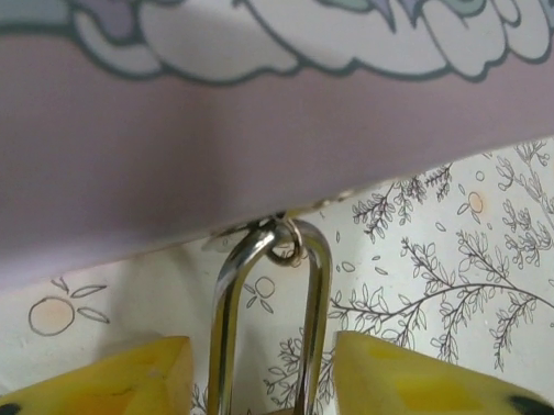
> What's the spatial distance between the spot at (544, 144) and the spot at (123, 410) in metres? Number only.
0.238
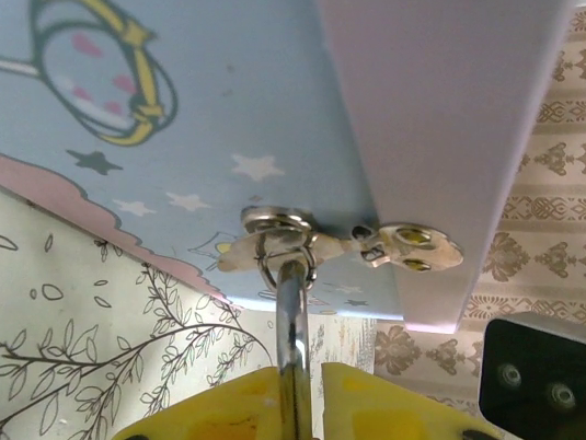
> What's the spatial distance between the spot at (98, 218) and the spot at (435, 435) in metres? Number only.
0.070
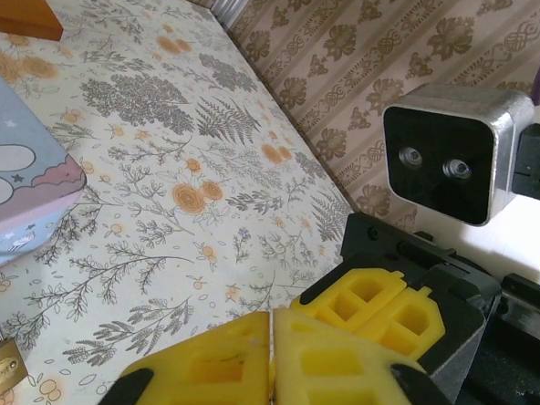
> What's the spatial distance between the spot at (9, 350) and the spot at (204, 252) in metres? Number only.
0.186
